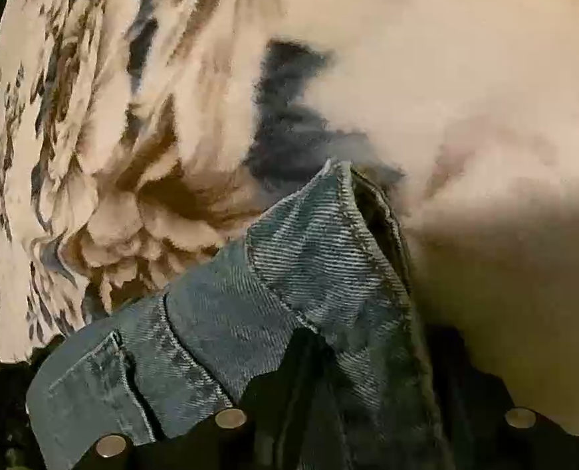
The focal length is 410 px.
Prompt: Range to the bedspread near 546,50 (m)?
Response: Estimated at 0.076 metres.

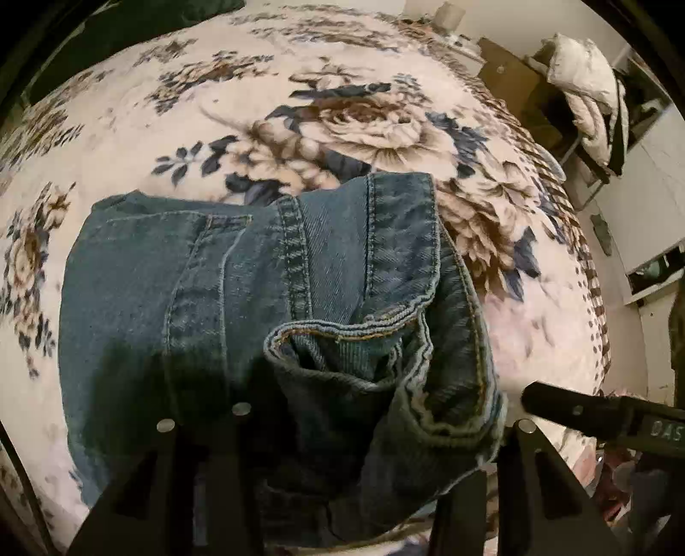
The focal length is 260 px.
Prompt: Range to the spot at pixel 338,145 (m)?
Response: Estimated at 0.235 metres.

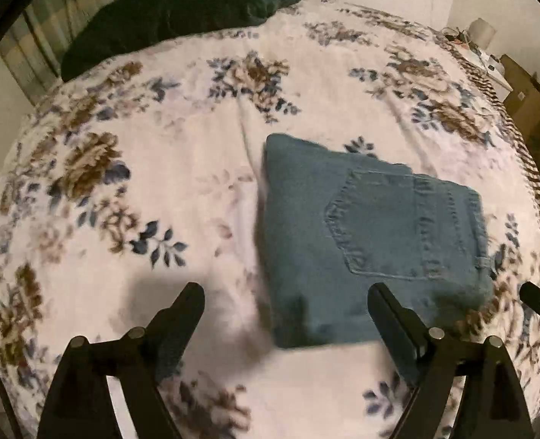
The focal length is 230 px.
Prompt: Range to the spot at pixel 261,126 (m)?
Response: Estimated at 0.341 metres.

